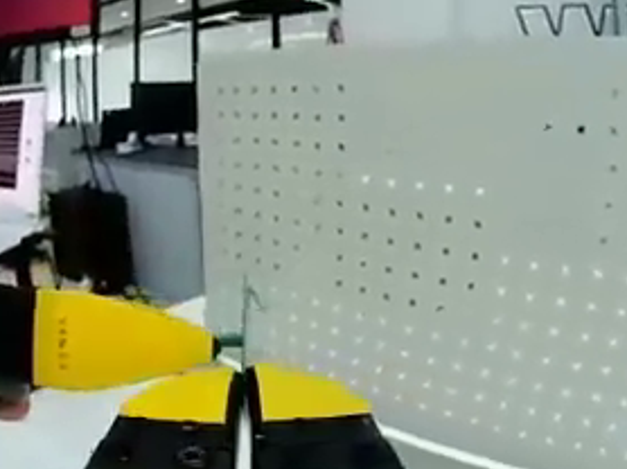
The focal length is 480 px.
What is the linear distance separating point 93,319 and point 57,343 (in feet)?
0.04

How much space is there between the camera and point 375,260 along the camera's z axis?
0.42 metres

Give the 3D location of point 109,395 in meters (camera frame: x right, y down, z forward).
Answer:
(-0.221, 0.192, 0.486)

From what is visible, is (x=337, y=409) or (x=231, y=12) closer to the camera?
(x=337, y=409)

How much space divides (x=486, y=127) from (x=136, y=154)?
8.480 feet

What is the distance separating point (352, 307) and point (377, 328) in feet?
0.10

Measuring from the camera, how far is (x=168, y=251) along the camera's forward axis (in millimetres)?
2378

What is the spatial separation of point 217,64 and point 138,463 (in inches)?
18.67

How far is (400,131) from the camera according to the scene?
0.38 m

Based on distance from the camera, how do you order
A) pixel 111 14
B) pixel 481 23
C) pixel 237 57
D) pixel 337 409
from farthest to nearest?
pixel 111 14 → pixel 481 23 → pixel 237 57 → pixel 337 409

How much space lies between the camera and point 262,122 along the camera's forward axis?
1.516ft

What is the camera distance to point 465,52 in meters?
0.33

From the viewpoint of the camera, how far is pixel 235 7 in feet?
13.32

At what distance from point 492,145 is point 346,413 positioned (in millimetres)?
294

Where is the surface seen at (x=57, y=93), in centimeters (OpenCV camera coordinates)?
(-330.6, -175.1, 533.6)

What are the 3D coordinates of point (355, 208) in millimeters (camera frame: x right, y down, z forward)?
(37, -22, 423)

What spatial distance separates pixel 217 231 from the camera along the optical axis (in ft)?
1.77

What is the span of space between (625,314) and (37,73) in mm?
6985

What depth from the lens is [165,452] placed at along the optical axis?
0.243 feet

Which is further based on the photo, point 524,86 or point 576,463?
point 576,463

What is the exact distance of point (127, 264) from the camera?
2615mm

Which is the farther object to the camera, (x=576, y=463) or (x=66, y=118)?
(x=66, y=118)

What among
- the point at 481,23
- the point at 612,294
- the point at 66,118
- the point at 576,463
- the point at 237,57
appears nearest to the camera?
the point at 612,294
